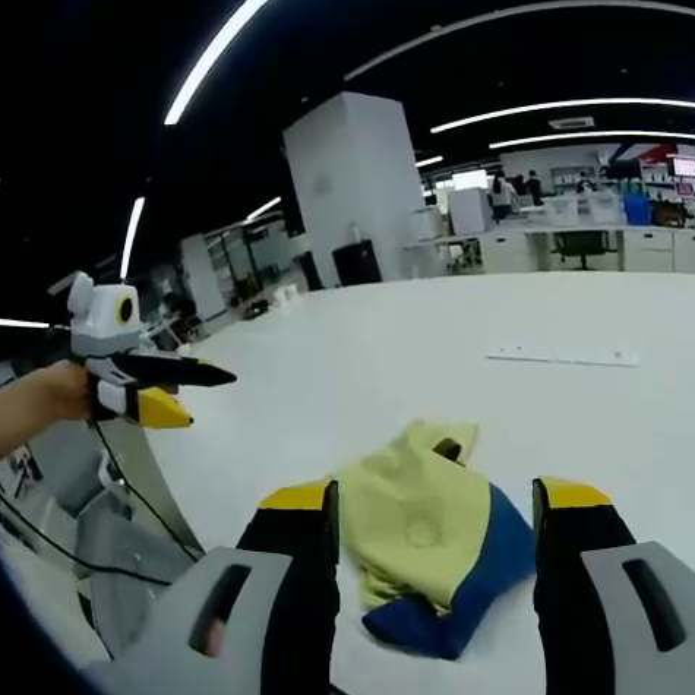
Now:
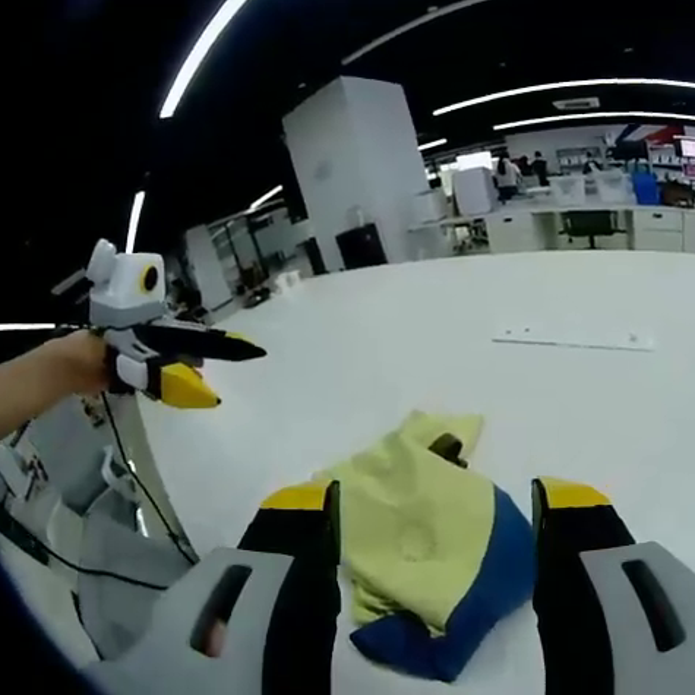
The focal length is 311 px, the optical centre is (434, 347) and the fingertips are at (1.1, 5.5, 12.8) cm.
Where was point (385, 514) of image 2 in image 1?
[394, 508]
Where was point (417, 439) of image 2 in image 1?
[422, 443]
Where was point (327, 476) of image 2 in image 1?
[329, 476]
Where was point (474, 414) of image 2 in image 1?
[470, 423]
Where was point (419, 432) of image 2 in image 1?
[422, 437]
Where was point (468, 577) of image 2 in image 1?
[469, 561]
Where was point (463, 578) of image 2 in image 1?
[464, 562]
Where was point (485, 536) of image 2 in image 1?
[483, 526]
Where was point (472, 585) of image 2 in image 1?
[473, 568]
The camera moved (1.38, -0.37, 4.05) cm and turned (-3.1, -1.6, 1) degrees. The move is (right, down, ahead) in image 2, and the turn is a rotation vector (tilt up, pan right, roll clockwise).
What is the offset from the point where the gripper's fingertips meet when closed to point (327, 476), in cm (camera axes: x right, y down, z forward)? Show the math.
Match in image 1: (329, 476)
Lens distortion: too large to triangulate
Depth ≈ 29.0 cm
Right of the camera ≈ -11.2 cm
Down from the camera ≈ 13.5 cm
From the fingertips = (right, down, depth) − fingertips = (-11.2, 13.5, 29.0) − (1.1, 5.5, 12.8) = (-12.3, 8.0, 16.2) cm
Would the fingertips close on that exact spot? no
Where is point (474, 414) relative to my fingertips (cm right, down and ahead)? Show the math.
Match in image 1: (470, 423)
Lens distortion: small
With the camera's turn undone = (470, 423) rotated by (3.1, 1.6, -1) degrees = (480, 405)
Parallax in y = 405 − 414 = -9 px, too small to triangulate
Depth ≈ 38.8 cm
Right of the camera ≈ 5.1 cm
Down from the camera ≈ 8.6 cm
From the fingertips = (right, down, depth) − fingertips = (5.1, 8.6, 38.8) − (1.1, 5.5, 12.8) = (4.0, 3.1, 26.0) cm
Would the fingertips close on that exact spot? no
